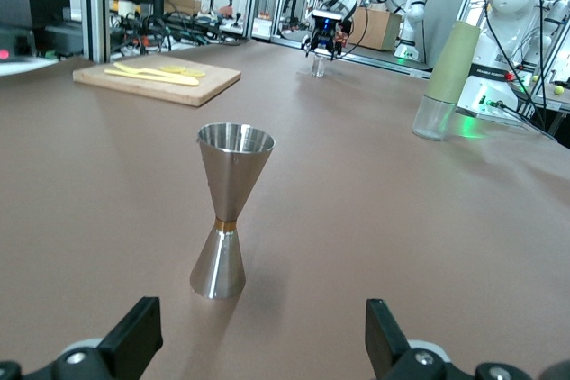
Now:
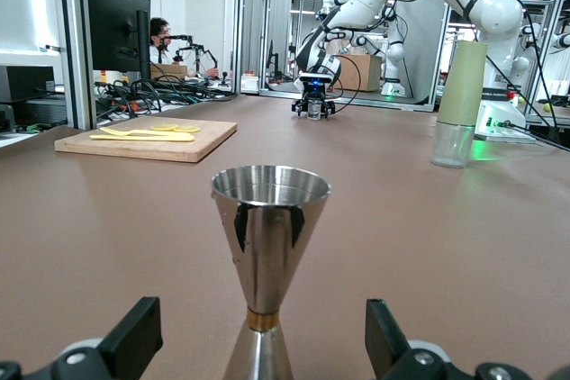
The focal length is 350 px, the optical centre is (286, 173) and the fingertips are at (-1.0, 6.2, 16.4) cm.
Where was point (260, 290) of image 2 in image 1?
[224, 206]
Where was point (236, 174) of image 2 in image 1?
[215, 128]
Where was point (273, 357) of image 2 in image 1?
[229, 249]
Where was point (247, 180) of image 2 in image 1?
[222, 133]
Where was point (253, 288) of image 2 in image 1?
[219, 204]
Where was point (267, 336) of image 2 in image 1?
[227, 236]
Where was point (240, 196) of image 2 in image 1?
[216, 144]
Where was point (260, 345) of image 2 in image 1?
[222, 241]
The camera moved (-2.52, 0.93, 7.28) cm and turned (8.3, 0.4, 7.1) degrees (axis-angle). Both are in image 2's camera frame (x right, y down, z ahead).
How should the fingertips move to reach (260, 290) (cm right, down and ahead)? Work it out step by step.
In image 1: (224, 206)
Lens distortion: small
With the camera's turn undone = (224, 206) rotated by (-8.3, -0.4, -7.1) degrees = (228, 266)
Parallax in x = 228 - 260 = -32 px
Pixels from centre = 228 - 286 = -58 px
Depth = (focal length × move right - pixels from centre × move ahead) / parallax = (350 × (-2.52) - (-58) × 7.28) / (-32) = (-882 - (-422.24)) / (-32) = -459.76 / (-32) = 14.4 cm
Right of the camera = (x - centre x) × depth / focal length = (260 - 286) × 14.4 / 350 = -1.1 cm
Down from the camera = (y - centre y) × depth / focal length = (290 - 173) × 14.4 / 350 = 4.8 cm
From the fingertips = (right, down, depth) - fingertips = (-1.1, 4.8, 14.4) - (-1.0, 6.2, 16.4) = (-0.1, -1.4, -2.0) cm
Between the fingers? maybe
